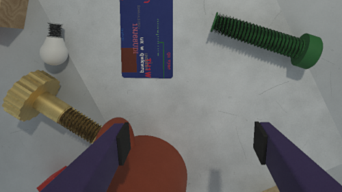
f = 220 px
1. Side of the bolt located at x=272, y=40 with respect to the end effector: left or right?
Options: left | right
right
2. What is the fingertip distance to the bulb located at x=54, y=46?
Options: 0.27m | 0.17m
0.17m
3. How much approach distance remains between the fingertips and the card located at x=146, y=34?
Options: 0.16m | 0.11m | 0.08m
0.11m
